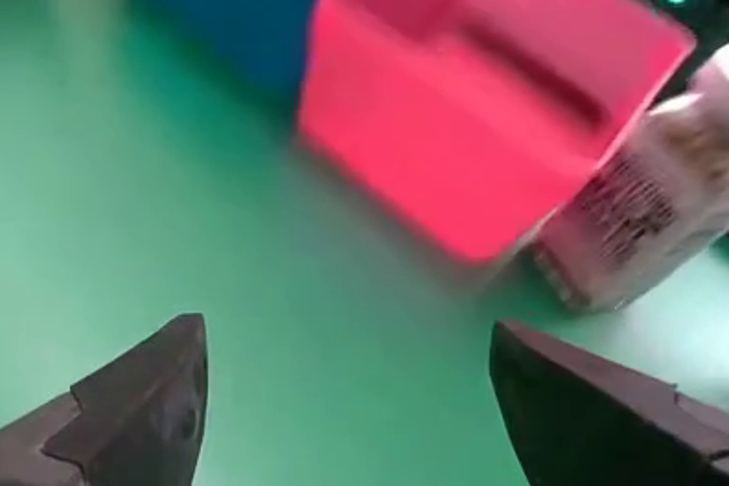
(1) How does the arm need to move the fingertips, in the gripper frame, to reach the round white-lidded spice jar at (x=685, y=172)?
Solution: 12.0 cm to the right, 0.5 cm up, 10.3 cm forward
